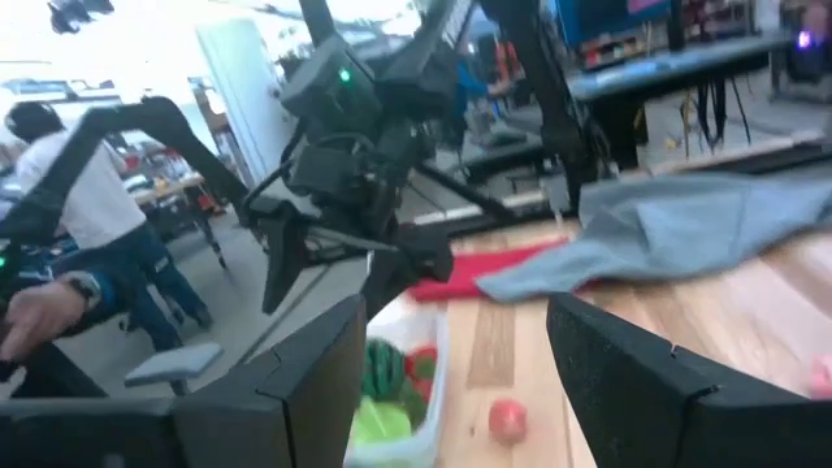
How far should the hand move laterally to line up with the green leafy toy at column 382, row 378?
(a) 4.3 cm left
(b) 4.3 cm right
a

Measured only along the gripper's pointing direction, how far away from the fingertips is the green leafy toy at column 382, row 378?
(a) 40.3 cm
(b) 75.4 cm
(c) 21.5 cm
c

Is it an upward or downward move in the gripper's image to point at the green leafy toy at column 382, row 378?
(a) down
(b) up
a

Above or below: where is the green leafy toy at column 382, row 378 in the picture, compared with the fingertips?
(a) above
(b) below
b

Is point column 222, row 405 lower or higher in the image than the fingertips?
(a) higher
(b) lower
b

